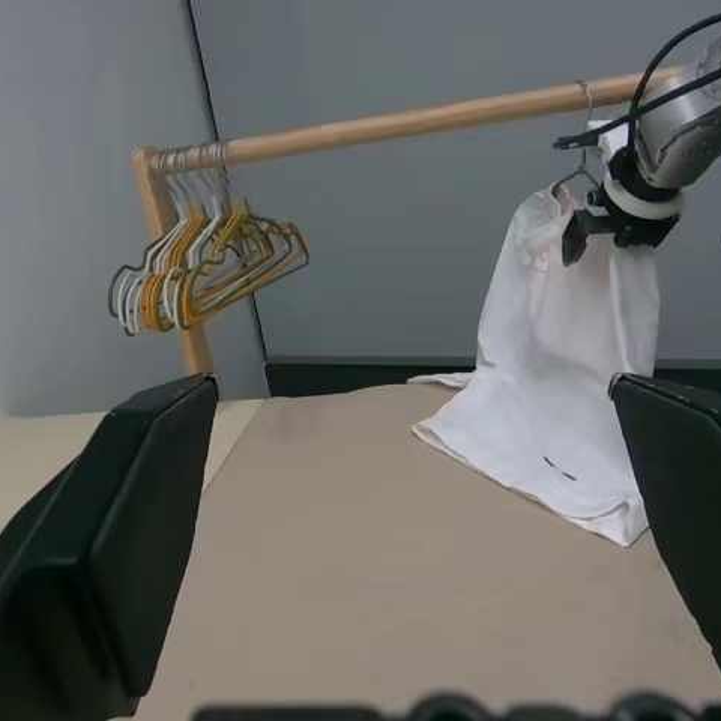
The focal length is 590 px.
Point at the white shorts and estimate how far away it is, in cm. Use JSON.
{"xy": [562, 346], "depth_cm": 58.7}
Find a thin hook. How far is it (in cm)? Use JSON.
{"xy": [586, 105], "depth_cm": 58.8}
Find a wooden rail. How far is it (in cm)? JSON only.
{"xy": [403, 117], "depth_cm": 64.4}
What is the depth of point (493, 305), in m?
0.671
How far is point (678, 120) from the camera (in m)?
0.394
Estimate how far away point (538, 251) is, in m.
0.616
